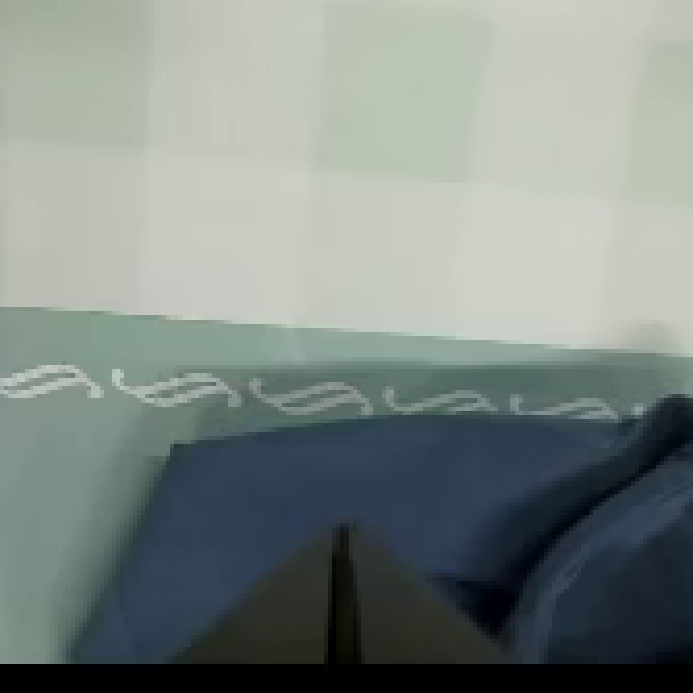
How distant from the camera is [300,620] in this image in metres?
0.14

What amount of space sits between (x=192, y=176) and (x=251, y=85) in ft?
0.09

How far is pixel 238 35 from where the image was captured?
23.6 cm

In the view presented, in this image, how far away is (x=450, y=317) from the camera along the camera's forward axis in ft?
0.88

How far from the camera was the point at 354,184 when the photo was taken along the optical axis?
25.2 cm

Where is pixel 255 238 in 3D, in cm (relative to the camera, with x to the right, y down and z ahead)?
(-2.4, -2.9, 25.2)

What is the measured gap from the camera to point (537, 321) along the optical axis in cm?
27.2

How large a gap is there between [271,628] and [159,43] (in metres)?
0.15

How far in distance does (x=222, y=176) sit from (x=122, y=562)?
0.376ft

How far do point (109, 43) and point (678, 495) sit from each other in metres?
0.20

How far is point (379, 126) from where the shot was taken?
248 mm

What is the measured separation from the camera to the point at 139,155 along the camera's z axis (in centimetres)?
24.1

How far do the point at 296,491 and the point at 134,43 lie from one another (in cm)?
12.7

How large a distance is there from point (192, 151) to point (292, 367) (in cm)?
6.4

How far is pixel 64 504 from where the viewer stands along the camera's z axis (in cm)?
26.4

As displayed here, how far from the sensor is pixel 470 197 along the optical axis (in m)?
0.26

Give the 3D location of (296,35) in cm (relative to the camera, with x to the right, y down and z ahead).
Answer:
(-1.2, -7.7, 23.8)

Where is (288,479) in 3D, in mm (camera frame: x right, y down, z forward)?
(-17, 38, 270)
